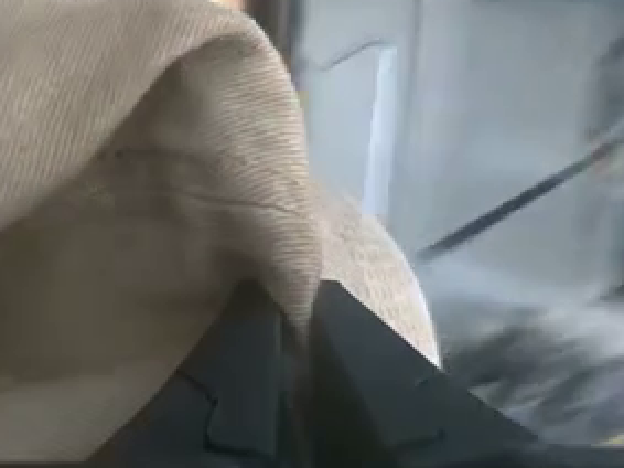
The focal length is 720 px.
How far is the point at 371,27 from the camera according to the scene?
203.0 centimetres

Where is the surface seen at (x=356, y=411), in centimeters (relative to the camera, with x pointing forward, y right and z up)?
(7.2, 0.4, -1.7)

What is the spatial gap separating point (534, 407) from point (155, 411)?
290.1 centimetres

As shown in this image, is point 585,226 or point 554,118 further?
point 585,226

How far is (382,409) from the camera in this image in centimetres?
7.0

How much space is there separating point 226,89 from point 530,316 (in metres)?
3.647

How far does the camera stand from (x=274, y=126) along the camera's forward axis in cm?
10.5

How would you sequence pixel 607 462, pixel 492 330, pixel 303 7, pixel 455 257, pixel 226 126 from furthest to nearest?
1. pixel 492 330
2. pixel 455 257
3. pixel 303 7
4. pixel 226 126
5. pixel 607 462

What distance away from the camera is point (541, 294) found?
381.2 cm

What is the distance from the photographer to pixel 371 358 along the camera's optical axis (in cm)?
8.1

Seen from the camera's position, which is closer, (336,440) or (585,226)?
(336,440)

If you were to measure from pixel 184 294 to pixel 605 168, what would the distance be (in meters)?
4.421

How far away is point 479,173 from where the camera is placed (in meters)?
2.875

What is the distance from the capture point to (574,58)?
349.3 centimetres

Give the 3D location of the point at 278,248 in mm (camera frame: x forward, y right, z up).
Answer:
(102, -5, -2)

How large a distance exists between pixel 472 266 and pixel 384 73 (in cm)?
115.6

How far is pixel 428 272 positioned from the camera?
106.10 inches

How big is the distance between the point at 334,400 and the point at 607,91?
428.8cm

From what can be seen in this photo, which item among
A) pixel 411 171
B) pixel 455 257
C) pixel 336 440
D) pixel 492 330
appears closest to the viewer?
pixel 336 440

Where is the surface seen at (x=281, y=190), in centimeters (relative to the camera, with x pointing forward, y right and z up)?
(10.3, -0.5, 0.6)

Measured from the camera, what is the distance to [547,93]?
331.3cm

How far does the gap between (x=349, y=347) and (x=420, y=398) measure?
1.3cm
